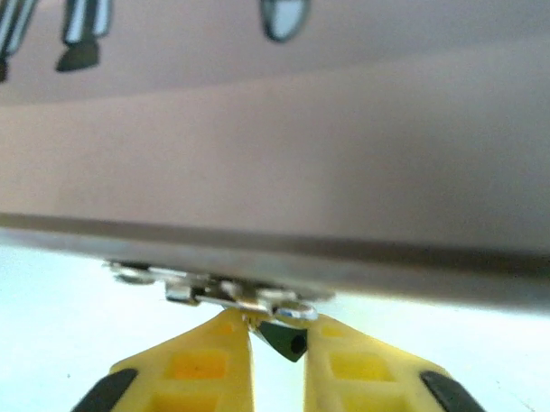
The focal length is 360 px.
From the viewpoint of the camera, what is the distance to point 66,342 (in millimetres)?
144

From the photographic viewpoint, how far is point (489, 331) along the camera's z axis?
9.2cm

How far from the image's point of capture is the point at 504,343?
90mm

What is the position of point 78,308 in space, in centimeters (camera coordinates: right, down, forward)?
(-8.1, 4.2, 14.4)

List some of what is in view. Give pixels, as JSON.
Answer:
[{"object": "padlock", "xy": [284, 338]}]

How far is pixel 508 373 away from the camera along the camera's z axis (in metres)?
0.088

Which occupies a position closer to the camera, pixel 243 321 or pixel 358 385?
pixel 358 385

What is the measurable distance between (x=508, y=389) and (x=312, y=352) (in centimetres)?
5.6

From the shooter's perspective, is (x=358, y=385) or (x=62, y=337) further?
(x=62, y=337)

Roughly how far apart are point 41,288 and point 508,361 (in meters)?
0.174

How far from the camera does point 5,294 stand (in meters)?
0.162

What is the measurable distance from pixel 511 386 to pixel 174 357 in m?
0.082

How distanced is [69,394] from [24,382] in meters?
0.026

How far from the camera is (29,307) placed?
0.155 m

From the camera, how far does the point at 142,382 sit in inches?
2.36

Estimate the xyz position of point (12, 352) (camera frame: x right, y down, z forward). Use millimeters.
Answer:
(-115, 64, 154)

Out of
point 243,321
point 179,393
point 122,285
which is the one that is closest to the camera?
point 179,393

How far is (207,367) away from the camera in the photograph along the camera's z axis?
73mm
